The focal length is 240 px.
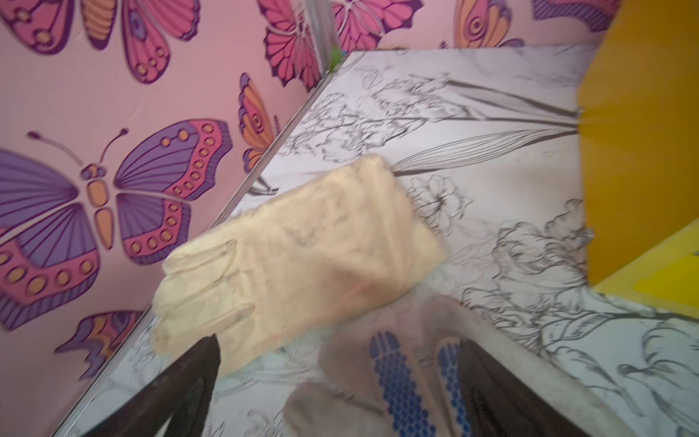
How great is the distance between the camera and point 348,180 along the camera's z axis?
0.24 metres

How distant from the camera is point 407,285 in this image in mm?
181

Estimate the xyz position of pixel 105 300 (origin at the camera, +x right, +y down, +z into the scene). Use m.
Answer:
(-0.240, 0.085, 0.255)

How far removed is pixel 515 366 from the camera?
5.58 inches

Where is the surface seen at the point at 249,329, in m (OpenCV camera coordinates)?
(-0.066, 0.084, 0.190)

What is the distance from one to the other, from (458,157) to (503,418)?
21.5cm

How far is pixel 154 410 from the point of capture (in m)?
0.06

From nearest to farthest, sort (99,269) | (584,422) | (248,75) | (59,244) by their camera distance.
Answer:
(584,422), (59,244), (99,269), (248,75)

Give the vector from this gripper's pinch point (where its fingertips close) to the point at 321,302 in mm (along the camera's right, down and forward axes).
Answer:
(-10, 13, 95)

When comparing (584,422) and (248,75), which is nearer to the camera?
(584,422)

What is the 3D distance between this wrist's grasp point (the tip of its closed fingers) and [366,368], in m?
0.08

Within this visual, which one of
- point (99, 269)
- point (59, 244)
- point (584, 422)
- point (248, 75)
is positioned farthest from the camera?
point (248, 75)

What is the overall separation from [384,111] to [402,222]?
6.77 inches

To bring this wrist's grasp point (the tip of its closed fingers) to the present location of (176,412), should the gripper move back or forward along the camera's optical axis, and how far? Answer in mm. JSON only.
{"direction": "back", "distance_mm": 21}

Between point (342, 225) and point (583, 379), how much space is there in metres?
0.17

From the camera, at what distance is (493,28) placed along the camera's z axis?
338mm

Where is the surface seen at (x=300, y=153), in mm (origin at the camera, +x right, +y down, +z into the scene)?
(-43, -70, 307)

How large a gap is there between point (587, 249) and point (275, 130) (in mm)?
399

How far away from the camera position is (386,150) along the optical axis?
0.894ft

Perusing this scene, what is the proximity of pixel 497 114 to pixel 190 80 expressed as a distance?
33.9 centimetres

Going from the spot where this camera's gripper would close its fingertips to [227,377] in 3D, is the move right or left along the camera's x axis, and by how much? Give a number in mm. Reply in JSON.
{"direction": "left", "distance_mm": 79}

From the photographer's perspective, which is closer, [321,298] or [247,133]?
[321,298]

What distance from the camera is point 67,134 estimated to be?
8.02 inches

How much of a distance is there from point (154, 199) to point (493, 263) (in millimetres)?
335

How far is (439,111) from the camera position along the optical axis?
0.28 meters

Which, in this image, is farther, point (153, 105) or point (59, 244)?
point (153, 105)

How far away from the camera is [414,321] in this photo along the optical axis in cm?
17.2
